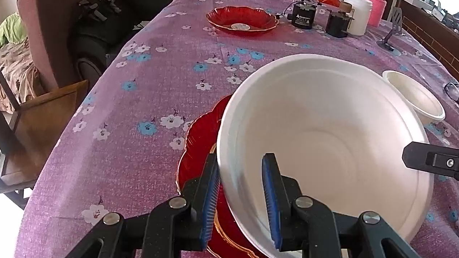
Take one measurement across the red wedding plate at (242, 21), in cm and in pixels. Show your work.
Real size ≈ 16.0 cm
Edges: (207, 19), (278, 22)
Apparent size = √((278 - 207)² + (22 - 19)²) = 71 px
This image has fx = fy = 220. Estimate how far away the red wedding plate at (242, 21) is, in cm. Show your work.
Depth = focal length × real size / apparent size = 220 × 16.0 / 71 = 49.6 cm
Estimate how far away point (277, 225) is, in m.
0.070
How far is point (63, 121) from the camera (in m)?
0.567
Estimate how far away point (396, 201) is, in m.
0.118
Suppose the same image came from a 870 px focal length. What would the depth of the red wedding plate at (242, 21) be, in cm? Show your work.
Depth = focal length × real size / apparent size = 870 × 16.0 / 71 = 196.1 cm
